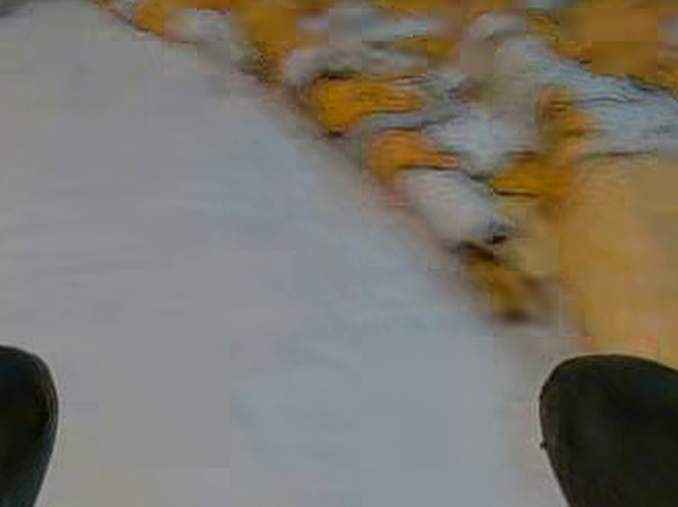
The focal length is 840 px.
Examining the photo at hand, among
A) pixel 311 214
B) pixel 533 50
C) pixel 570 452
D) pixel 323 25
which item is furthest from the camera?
pixel 323 25

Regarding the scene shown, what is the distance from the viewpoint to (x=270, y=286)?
1.588 feet

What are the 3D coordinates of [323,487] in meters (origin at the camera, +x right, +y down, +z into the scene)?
(-0.007, 0.098, 0.345)

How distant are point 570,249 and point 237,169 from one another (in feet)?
0.935

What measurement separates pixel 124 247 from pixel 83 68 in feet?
1.337

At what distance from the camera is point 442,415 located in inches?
15.21

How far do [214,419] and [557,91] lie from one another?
36.5 centimetres

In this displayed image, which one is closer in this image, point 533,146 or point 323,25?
point 533,146

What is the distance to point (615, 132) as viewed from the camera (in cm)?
66.2

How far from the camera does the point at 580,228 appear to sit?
44.9cm

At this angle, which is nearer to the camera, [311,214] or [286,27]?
[311,214]

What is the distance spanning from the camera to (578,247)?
1.431ft

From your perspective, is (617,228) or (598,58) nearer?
(617,228)

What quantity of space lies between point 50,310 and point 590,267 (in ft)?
0.940

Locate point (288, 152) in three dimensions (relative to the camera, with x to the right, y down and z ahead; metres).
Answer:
(-0.041, -0.079, 0.668)

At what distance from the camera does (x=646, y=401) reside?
89mm

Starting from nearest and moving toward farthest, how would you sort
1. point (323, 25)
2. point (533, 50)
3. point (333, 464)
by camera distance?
point (333, 464) < point (533, 50) < point (323, 25)

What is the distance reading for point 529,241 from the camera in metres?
0.468

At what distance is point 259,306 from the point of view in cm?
46.6

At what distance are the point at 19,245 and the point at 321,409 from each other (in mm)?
255

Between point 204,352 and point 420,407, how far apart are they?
11.4cm

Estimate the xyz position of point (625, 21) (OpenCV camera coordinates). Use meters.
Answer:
(0.305, -0.249, 0.959)

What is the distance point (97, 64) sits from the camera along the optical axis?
34.47 inches
